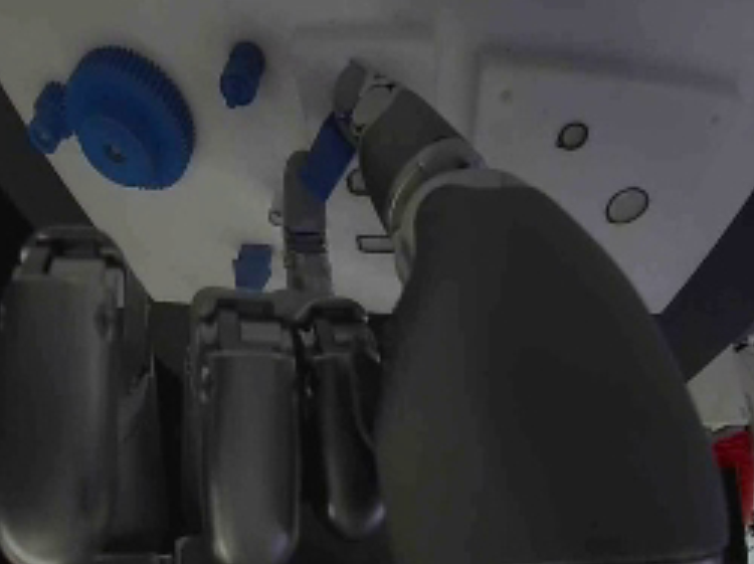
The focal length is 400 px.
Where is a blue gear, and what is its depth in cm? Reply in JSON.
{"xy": [122, 113], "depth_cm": 14.0}
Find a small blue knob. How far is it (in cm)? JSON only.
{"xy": [242, 67], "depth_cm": 13.4}
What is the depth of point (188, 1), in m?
0.13
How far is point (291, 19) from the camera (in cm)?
13.2
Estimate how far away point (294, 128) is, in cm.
16.7
